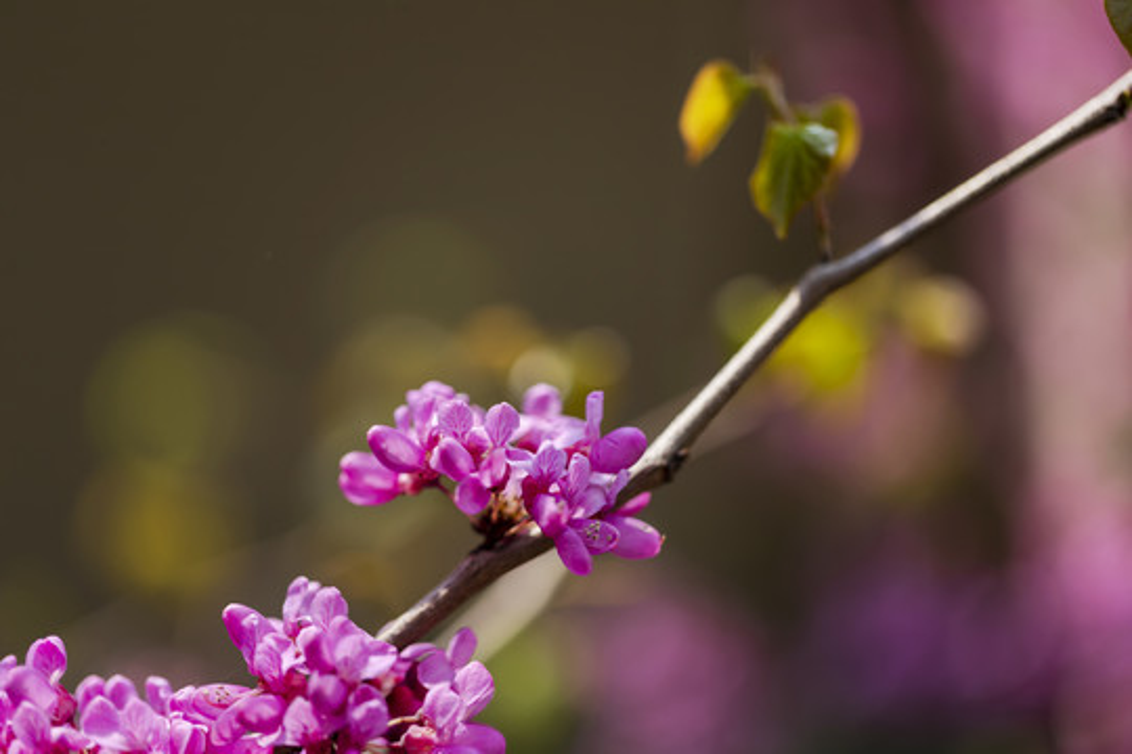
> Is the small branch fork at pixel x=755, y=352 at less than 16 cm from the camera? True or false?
false
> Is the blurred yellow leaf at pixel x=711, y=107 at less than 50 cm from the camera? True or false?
true
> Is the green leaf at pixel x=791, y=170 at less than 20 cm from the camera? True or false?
false
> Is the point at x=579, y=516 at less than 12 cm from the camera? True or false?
false
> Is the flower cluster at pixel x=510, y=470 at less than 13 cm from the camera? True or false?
false
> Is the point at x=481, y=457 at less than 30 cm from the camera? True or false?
true
